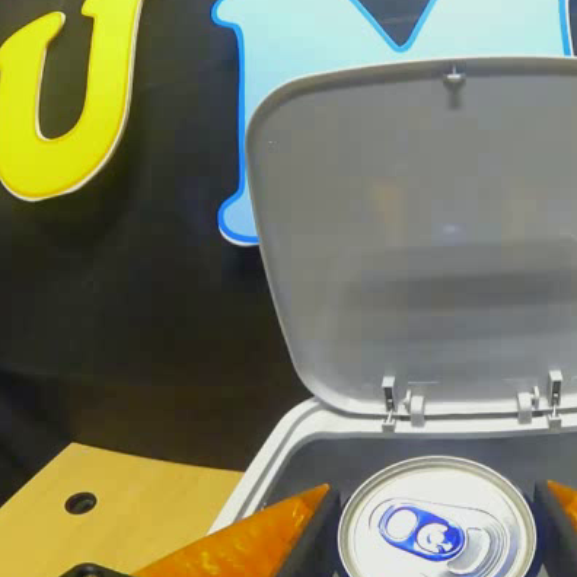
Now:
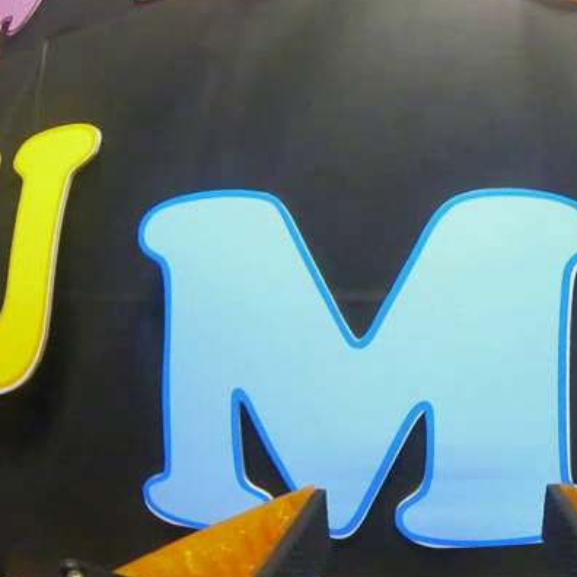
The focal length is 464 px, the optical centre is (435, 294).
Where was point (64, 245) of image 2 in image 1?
[141, 48]
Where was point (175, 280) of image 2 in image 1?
[247, 37]
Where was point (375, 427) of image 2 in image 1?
hidden
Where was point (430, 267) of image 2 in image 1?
[452, 0]
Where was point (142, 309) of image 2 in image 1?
[218, 68]
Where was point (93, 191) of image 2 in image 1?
[161, 8]
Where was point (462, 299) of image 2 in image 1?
[480, 18]
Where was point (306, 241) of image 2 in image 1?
out of view
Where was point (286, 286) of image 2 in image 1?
[340, 24]
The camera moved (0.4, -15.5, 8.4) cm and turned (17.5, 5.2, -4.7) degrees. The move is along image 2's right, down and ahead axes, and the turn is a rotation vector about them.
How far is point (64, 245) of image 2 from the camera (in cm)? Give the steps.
Match in image 1: (141, 48)
Lens distortion: too large to triangulate
Estimated depth ≈ 30.9 cm
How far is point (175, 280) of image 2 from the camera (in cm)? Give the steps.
Match in image 1: (247, 37)
Lens distortion: too large to triangulate
Estimated depth ≈ 30.4 cm
